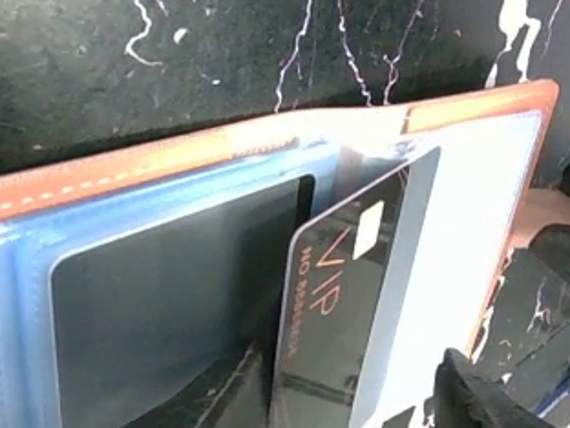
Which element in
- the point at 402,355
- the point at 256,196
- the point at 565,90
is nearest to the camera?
the point at 256,196

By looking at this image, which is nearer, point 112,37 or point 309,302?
point 112,37

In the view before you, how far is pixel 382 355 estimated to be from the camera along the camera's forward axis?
0.18 metres

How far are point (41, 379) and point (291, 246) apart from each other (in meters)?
0.05

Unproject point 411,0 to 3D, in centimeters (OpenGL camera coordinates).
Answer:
(2.6, 4.3, -14.5)

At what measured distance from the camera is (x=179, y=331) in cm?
13.0

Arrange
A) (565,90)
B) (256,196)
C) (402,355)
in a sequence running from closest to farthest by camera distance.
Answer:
(256,196) → (402,355) → (565,90)

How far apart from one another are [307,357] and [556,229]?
82 millimetres

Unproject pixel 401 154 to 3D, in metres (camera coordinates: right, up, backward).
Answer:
(0.024, 0.012, -0.148)

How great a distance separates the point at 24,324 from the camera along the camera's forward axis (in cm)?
10.8

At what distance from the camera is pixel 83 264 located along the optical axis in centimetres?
10.9

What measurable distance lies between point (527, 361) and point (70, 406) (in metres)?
0.26

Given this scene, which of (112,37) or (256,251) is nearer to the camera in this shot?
(112,37)

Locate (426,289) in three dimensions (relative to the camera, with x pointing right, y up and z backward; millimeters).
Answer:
(36, -19, -180)

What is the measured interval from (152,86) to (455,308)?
0.12 m

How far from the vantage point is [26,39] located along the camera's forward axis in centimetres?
9.8

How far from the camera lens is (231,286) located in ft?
0.44

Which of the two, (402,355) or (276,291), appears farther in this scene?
(402,355)

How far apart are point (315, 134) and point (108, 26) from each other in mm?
47

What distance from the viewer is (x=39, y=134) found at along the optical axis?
4.16 inches

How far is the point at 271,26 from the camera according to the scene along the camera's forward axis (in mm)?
124

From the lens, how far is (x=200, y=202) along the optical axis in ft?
0.40

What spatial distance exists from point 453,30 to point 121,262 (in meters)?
0.09
